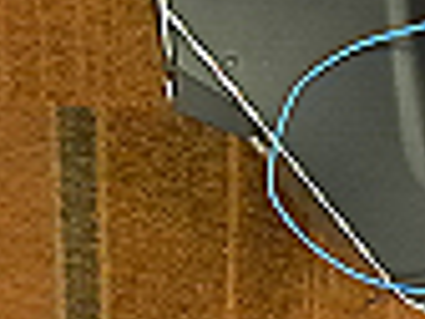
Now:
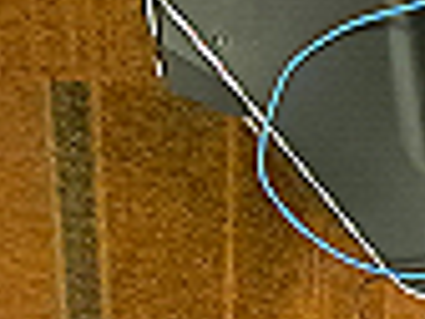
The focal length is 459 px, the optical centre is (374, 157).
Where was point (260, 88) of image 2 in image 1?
[270, 106]
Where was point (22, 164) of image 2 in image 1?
[27, 189]
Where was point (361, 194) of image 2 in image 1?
[367, 209]
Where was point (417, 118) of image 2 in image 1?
[420, 135]
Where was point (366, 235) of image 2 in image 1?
[373, 250]
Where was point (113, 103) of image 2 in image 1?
[118, 128]
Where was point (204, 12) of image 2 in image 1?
[217, 35]
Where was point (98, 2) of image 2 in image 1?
[107, 29]
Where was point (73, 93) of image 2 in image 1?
[79, 118]
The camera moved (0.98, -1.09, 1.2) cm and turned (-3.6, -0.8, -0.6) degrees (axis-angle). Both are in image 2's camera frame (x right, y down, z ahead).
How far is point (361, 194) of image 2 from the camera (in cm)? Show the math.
In image 1: (367, 209)
Lens distortion: small
Without the rotation = (367, 209) rotated by (3.6, 0.8, 0.6) degrees = (373, 180)
Shift in y = 180 − 194 = -14 px
Pixels from centre = 180 − 157 = 23 px
Depth = (focal length × move down − pixels from centre × move ahead) / shift = (459 × (-1.09) − 23 × 1.2) / (-14) = (-500.31 − 27.6) / (-14) = -527.91 / (-14) = 37.7 cm
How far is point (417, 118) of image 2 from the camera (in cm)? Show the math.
In image 1: (420, 135)
Lens distortion: small
Without the rotation = (420, 135) rotated by (3.6, 0.8, 0.6) degrees = (427, 106)
Shift in y = 106 − 118 = -12 px
Pixels from centre = 106 − 157 = -51 px
Depth = (focal length × move down − pixels from centre × move ahead) / shift = (459 × (-1.09) − (-51) × 1.2) / (-12) = (-500.31 − (-61.2)) / (-12) = -439.11 / (-12) = 36.6 cm
